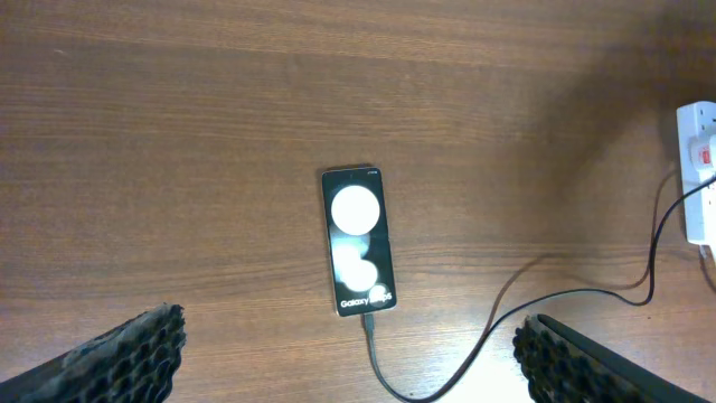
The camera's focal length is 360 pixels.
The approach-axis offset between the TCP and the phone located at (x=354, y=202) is 12 inches.
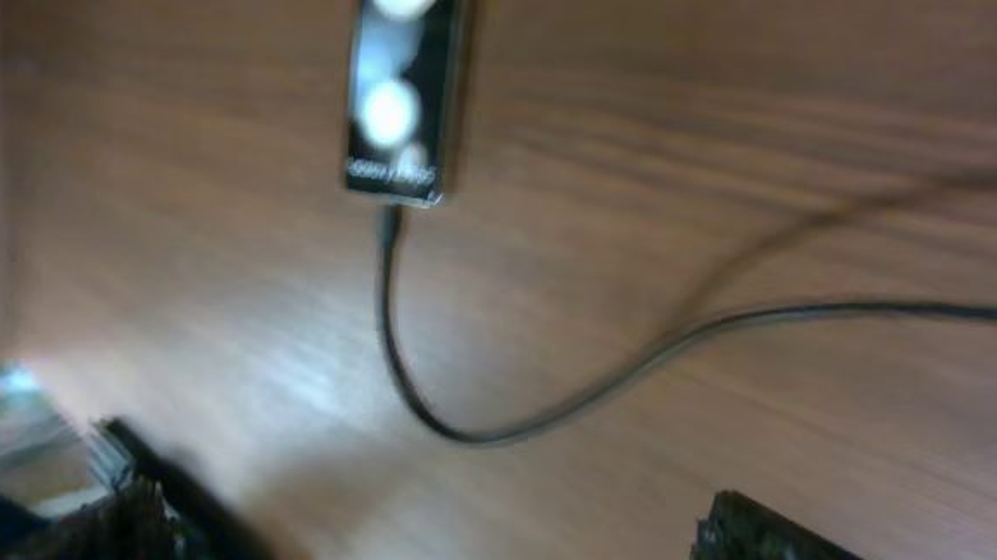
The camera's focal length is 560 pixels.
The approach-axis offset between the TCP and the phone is 9 inches.
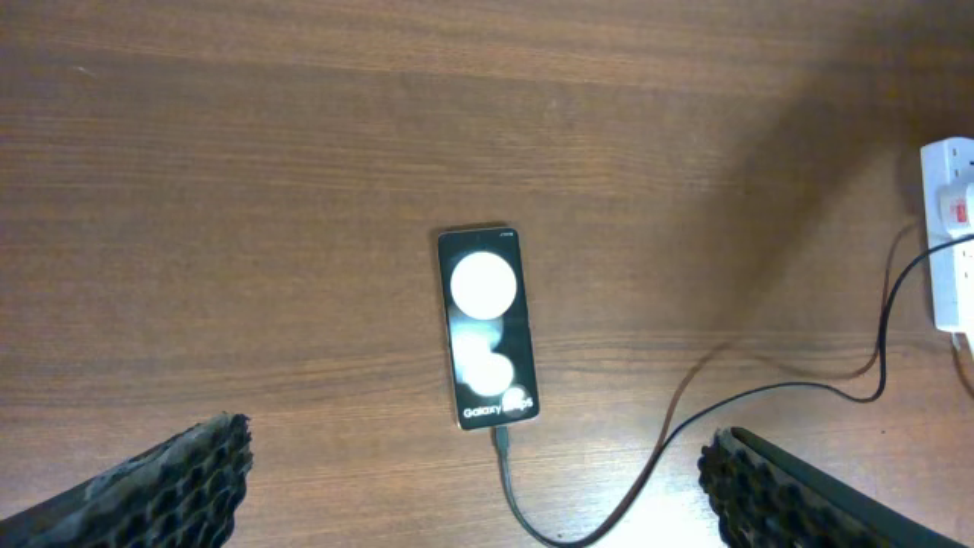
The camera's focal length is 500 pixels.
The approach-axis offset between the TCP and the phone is 12 inches.
